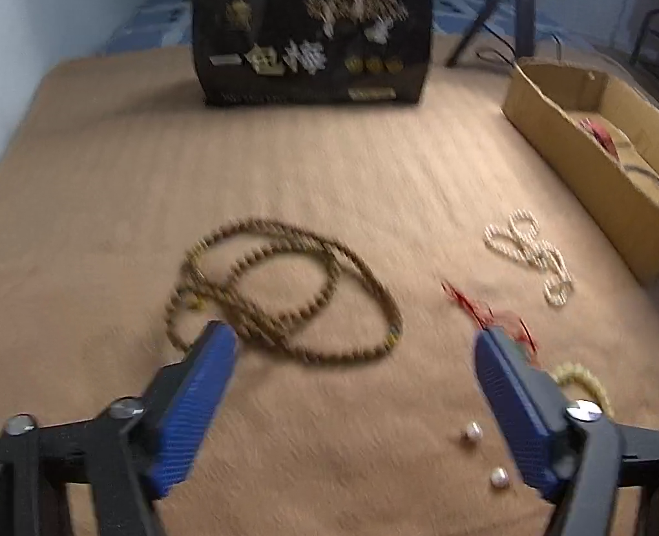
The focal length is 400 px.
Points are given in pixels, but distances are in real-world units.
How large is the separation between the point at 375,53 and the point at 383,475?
348mm

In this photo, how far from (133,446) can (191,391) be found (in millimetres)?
21

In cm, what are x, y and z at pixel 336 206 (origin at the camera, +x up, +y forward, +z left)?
(4.5, 28.8, -0.5)

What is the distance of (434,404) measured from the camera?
0.664 ft

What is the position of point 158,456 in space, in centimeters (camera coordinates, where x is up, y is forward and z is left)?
(-3.8, 6.9, 3.4)

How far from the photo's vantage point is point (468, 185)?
0.305m

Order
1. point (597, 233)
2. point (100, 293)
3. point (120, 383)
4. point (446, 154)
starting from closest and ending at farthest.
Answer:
point (120, 383) → point (100, 293) → point (597, 233) → point (446, 154)

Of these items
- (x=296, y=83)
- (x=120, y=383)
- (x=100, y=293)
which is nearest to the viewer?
(x=120, y=383)

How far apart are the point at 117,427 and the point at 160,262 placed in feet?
0.653

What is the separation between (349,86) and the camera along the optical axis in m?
0.360

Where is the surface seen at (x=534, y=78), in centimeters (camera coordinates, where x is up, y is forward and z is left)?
(20.3, 35.6, -22.4)

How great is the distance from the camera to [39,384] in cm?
19.2

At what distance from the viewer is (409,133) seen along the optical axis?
13.74 inches

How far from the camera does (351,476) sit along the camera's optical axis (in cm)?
18.0

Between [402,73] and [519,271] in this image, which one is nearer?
[519,271]

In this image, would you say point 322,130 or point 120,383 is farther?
point 322,130

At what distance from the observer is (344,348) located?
0.222m

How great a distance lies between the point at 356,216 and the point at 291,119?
0.141 metres

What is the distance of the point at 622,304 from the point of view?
0.234 m

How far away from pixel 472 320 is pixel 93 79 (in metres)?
0.510

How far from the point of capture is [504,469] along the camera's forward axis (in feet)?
0.581

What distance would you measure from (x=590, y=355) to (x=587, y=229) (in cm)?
12.0

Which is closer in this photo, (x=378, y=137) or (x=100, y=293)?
(x=100, y=293)
